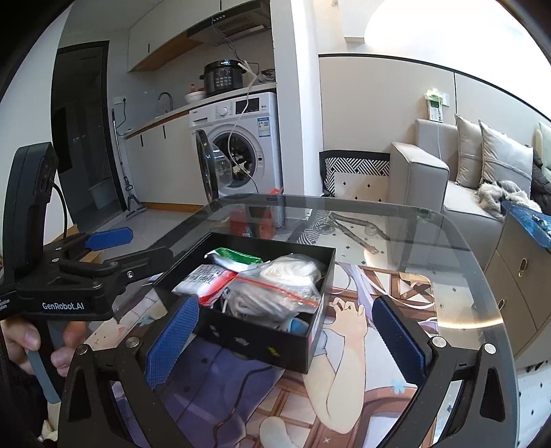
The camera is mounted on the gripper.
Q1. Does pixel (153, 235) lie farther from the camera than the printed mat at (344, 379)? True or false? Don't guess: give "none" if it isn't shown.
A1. True

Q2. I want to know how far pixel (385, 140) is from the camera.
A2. 128.7 centimeters

